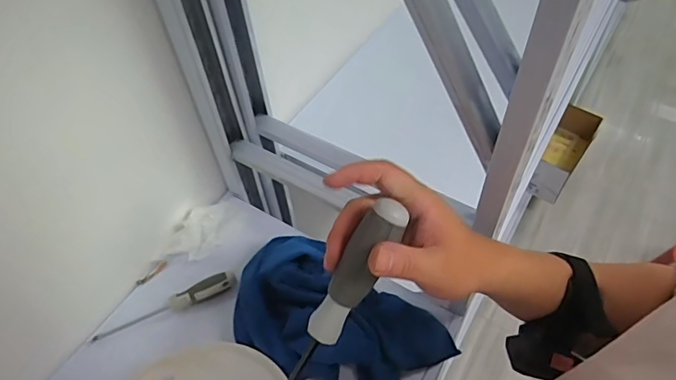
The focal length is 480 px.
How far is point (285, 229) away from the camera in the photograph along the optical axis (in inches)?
29.24

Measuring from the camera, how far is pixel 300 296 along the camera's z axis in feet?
1.956

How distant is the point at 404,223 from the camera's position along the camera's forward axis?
0.330m

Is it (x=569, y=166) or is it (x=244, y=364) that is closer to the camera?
(x=244, y=364)

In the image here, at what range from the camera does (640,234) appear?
6.618 feet

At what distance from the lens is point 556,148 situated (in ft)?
6.030

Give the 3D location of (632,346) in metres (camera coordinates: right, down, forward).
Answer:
(0.172, 0.091, 0.277)

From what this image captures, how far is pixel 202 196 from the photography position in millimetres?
731

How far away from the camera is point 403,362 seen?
58.6 centimetres

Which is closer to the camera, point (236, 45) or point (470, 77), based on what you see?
point (470, 77)

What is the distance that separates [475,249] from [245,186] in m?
0.514

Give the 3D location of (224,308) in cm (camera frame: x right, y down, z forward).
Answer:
(-15.4, 16.2, 67.0)

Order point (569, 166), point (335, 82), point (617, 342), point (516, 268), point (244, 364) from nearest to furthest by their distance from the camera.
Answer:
point (617, 342) < point (516, 268) < point (244, 364) < point (335, 82) < point (569, 166)

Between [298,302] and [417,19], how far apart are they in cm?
37.3

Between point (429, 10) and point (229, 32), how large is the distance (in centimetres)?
31.9

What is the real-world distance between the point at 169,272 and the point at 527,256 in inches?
19.72

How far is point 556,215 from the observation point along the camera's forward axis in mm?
1962

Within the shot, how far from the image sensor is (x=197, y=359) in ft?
1.953

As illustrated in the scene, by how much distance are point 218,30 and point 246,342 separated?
37.7cm

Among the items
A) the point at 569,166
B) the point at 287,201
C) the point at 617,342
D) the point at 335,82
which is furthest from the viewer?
the point at 569,166

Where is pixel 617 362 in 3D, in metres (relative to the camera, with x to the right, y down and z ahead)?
(0.162, 0.100, 0.276)

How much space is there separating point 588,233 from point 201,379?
5.952 feet

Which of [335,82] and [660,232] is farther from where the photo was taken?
[660,232]
